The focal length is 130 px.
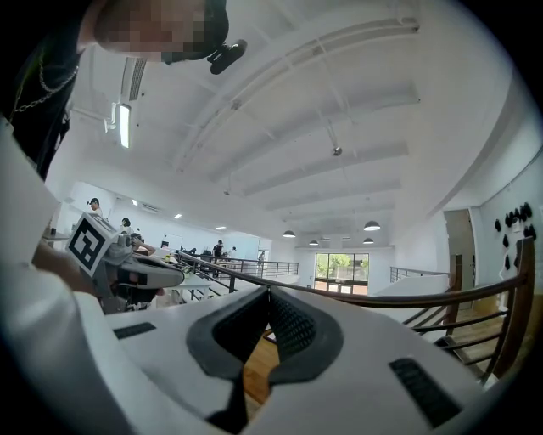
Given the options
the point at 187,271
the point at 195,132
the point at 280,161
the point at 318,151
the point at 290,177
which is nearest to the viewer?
the point at 187,271

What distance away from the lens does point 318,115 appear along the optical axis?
188.5cm

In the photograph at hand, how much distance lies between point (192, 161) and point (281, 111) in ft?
8.32

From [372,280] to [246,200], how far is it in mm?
7230

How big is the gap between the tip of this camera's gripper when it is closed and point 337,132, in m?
3.10

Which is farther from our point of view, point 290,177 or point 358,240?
point 358,240

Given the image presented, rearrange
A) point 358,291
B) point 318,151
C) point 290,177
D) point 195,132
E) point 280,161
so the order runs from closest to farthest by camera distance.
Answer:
point 195,132 < point 318,151 < point 280,161 < point 290,177 < point 358,291

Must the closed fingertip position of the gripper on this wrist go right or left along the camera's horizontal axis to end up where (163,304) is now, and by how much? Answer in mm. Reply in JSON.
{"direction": "left", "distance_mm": 2086}

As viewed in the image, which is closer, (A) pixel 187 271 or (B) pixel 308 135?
(A) pixel 187 271

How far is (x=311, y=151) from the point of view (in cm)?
283.1

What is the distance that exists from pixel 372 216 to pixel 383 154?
3.41m

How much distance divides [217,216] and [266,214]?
2241 millimetres

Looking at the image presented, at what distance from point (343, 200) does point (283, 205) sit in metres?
2.44

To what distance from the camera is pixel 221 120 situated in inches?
72.00

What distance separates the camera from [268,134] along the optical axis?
7.677 feet

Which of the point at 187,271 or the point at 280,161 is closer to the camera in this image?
the point at 187,271

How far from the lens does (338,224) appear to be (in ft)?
20.09

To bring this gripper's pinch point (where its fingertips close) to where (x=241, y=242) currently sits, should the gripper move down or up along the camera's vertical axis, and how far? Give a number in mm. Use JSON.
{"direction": "down", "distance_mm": 878}

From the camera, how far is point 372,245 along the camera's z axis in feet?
17.37

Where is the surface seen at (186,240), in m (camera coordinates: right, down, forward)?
(-4.307, 0.931, 5.777)

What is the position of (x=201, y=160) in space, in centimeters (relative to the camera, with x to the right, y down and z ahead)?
(-197.1, -175.6, 315.6)

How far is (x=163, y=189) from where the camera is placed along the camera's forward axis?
11.380 feet

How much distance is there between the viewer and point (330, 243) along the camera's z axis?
20.641ft

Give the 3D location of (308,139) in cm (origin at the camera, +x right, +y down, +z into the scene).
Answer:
(81.4, -182.1, 249.0)

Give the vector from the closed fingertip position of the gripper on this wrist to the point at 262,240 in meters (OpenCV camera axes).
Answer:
(-0.405, 0.805, 5.801)

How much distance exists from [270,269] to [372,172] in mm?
5473

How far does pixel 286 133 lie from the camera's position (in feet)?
7.69
